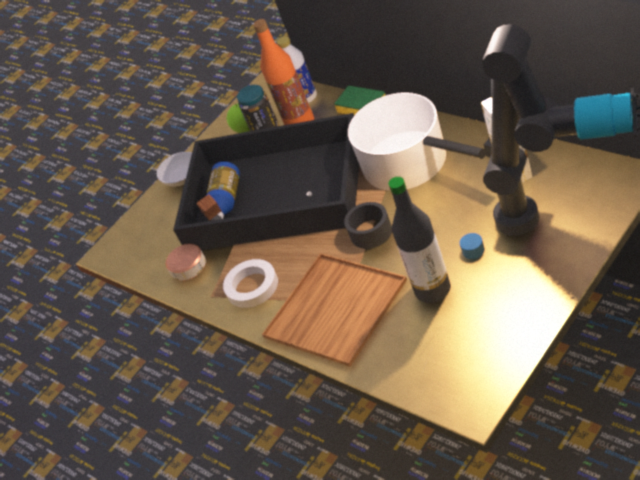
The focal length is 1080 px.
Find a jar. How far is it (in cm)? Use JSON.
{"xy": [256, 108], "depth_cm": 257.4}
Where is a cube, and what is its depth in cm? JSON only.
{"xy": [209, 207], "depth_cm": 241.6}
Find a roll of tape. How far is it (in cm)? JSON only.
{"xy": [373, 233], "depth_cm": 227.2}
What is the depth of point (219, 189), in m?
2.479
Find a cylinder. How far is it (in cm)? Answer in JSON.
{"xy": [472, 246], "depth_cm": 217.9}
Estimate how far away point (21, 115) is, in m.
4.240
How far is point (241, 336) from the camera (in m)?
2.238
